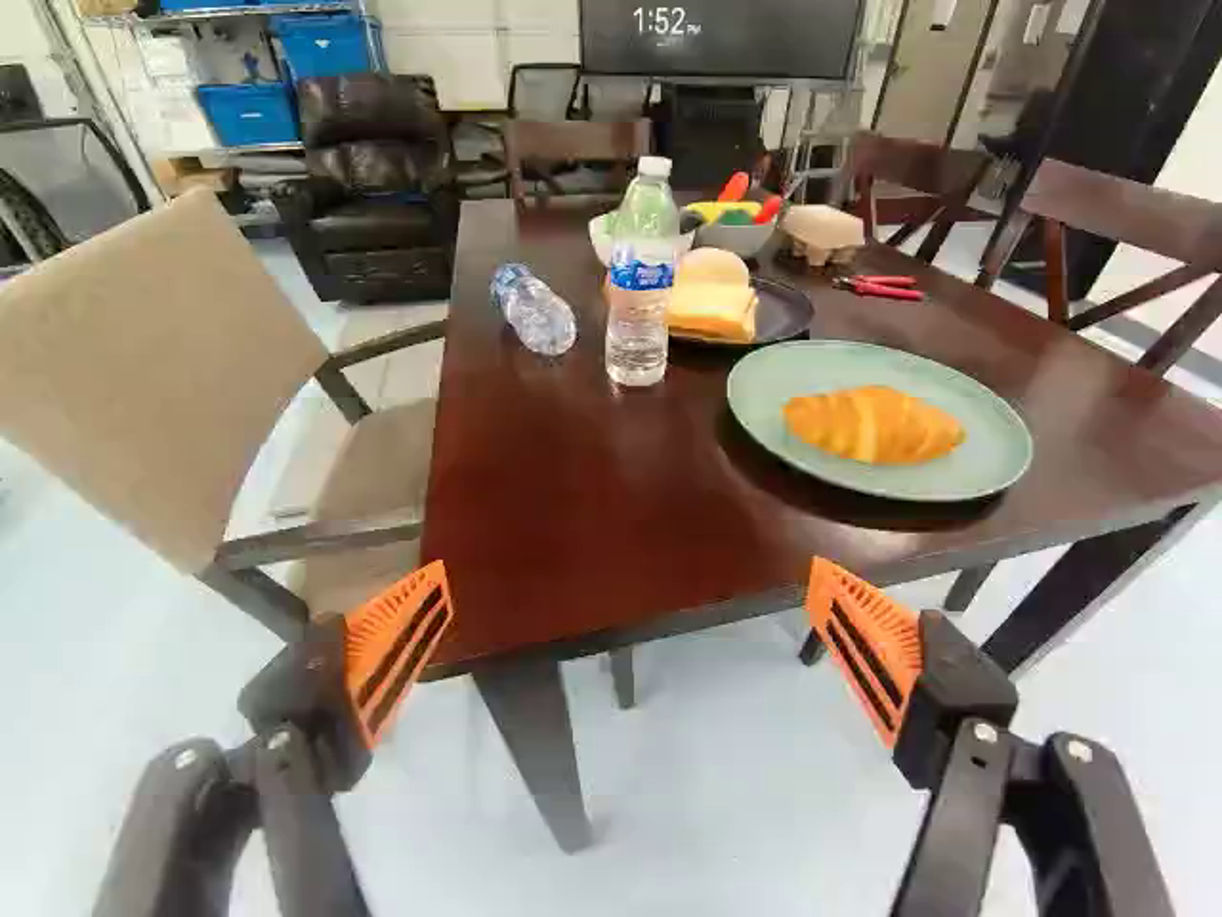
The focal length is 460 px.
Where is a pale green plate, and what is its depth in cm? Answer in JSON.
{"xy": [764, 405], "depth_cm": 42.7}
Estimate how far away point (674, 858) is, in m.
0.73
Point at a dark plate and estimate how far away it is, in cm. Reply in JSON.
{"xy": [781, 308], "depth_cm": 61.4}
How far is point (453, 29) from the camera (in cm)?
282.3
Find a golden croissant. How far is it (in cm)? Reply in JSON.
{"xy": [877, 426], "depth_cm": 36.2}
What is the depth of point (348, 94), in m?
2.16
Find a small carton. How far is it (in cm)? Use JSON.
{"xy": [821, 234], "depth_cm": 74.6}
